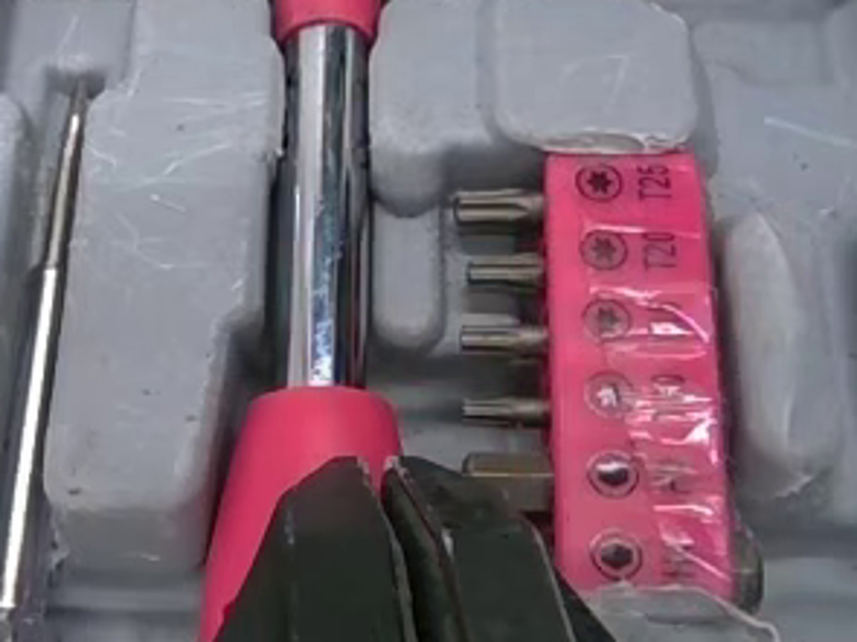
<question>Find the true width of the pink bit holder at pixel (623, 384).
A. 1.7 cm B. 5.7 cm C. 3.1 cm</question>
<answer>A</answer>
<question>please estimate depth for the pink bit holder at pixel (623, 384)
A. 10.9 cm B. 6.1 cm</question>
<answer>A</answer>
